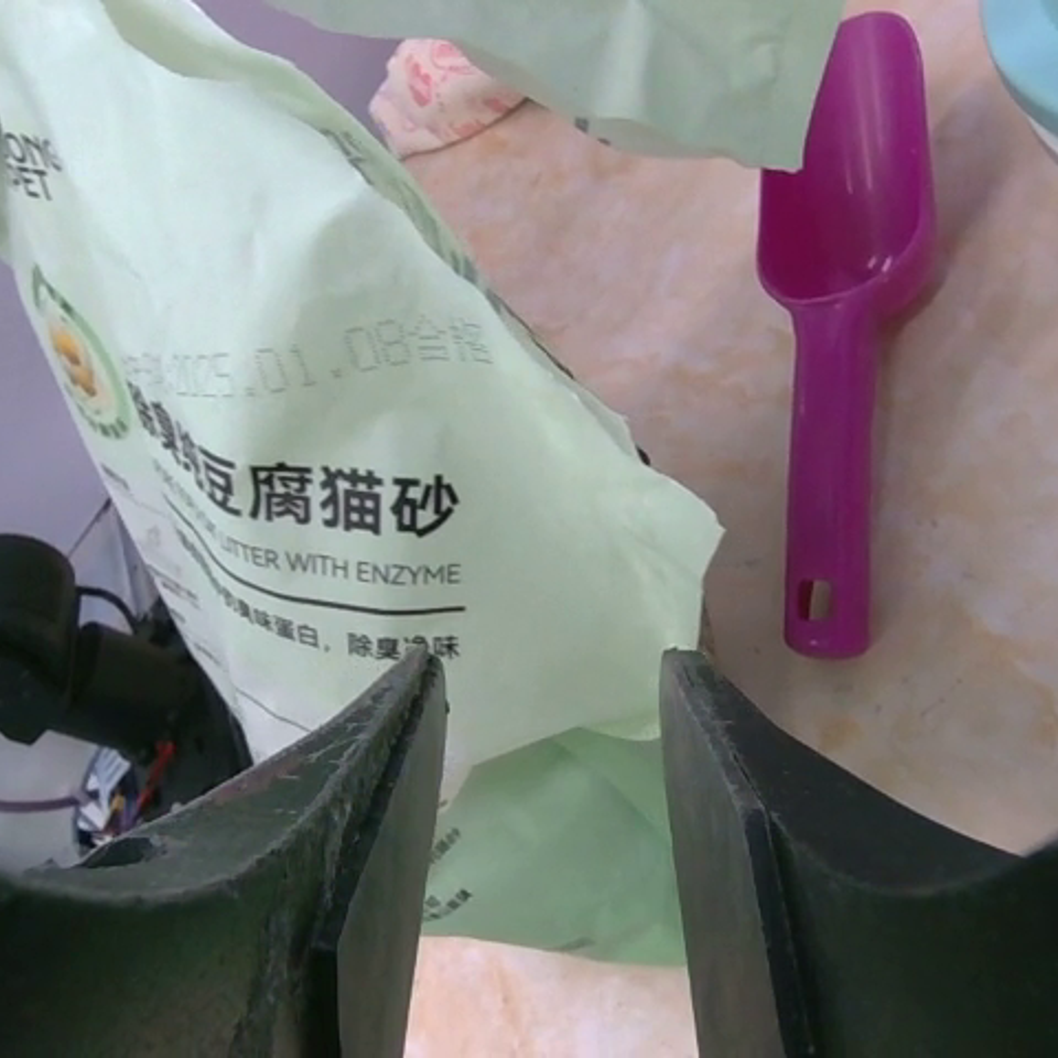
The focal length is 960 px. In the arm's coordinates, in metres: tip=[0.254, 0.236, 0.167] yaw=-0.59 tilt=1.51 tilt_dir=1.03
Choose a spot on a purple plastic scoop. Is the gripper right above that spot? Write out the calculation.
Purple plastic scoop: pixel (845, 210)
Spot straight below the gripper: (933, 886)
Error right in the image ≈ 0.032 m (measured parallel to the ground, though from here the point appears left of the landing spot)
Error up in the image ≈ 0.224 m
Image right, in the arm's axes = (cos(yaw), sin(yaw)) = (cos(-0.59), sin(-0.59)) = (0.831, -0.556)
Image up, in the arm's axes = (-sin(yaw), cos(yaw)) = (0.556, 0.831)
Move = error right × image right + error up × image up = 0.032 × (0.831, -0.556) + 0.224 × (0.556, 0.831) = (0.151, 0.168) m
Goal = tip + move = (0.254, 0.236) + (0.151, 0.168) = (0.405, 0.404) m
Distance to move = √(0.151² + 0.168²) = 0.226 m
Lined up (within 0.02 m)? 0.226 ≥ 0.02, so no
